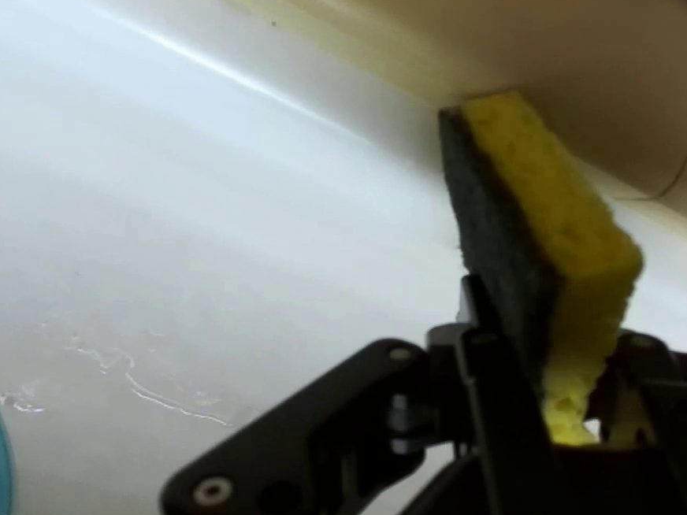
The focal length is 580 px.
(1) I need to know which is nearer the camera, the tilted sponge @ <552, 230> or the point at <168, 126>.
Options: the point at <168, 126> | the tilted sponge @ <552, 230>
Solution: the tilted sponge @ <552, 230>
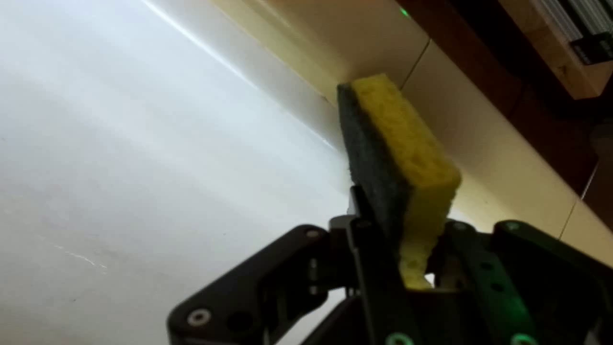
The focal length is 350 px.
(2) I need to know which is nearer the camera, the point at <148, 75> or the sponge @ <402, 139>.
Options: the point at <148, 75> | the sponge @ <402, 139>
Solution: the sponge @ <402, 139>
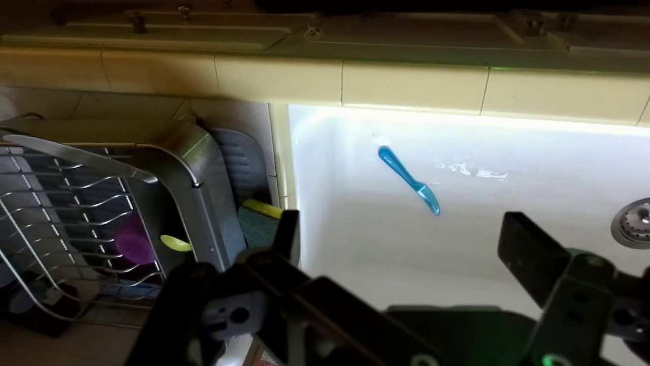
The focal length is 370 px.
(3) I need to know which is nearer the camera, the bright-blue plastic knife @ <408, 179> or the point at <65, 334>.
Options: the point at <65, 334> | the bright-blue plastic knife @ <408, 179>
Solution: the bright-blue plastic knife @ <408, 179>
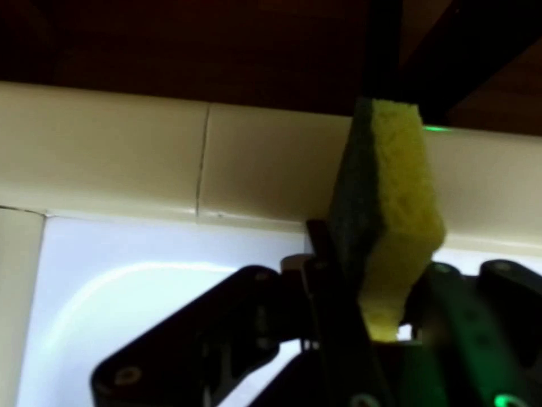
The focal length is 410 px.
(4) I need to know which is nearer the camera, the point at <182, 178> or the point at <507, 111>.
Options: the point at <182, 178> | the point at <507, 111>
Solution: the point at <182, 178>
